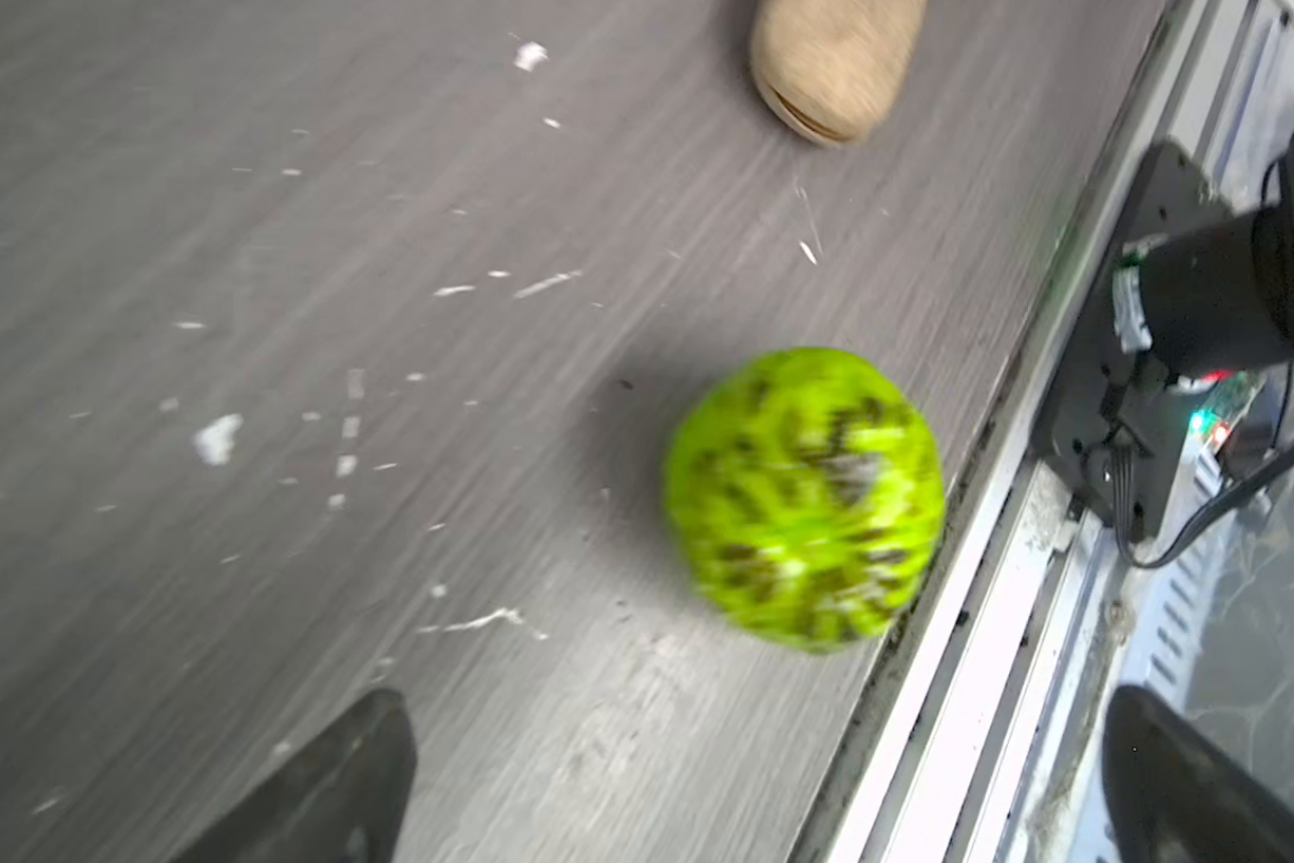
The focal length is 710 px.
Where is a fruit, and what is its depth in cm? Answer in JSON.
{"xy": [804, 470], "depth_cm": 16.3}
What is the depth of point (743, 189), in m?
0.260
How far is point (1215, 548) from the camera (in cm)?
32.9
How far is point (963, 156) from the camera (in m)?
0.320
